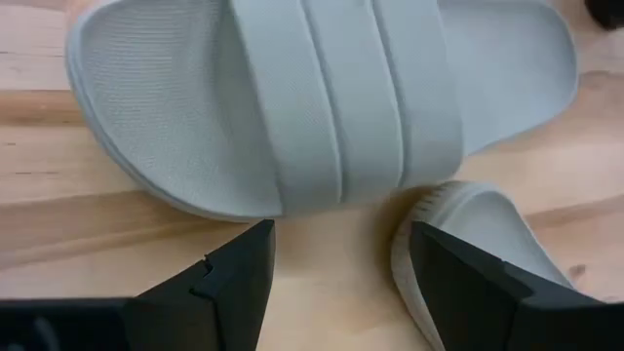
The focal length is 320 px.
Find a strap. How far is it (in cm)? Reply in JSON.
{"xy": [341, 64], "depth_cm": 10.8}
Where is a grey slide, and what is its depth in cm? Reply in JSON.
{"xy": [276, 107], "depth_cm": 10.4}
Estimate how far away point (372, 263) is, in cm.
17.6
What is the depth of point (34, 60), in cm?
12.8
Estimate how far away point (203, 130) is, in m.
0.127
